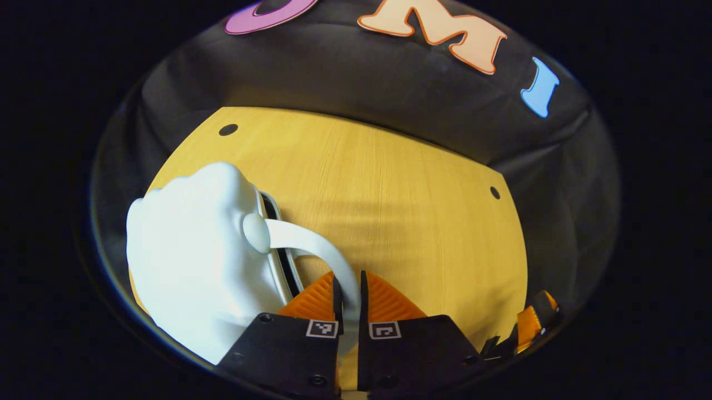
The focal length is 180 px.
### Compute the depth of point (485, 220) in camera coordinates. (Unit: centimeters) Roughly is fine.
I'd say 41 cm.

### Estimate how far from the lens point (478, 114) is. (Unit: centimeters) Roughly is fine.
Estimated at 35 cm.

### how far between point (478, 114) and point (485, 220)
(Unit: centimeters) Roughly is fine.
I'd say 35 cm.

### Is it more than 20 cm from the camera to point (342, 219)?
yes

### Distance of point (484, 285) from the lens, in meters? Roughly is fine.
The camera is 0.31 m from point (484, 285).

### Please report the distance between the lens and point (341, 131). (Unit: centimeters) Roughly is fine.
Roughly 44 cm.

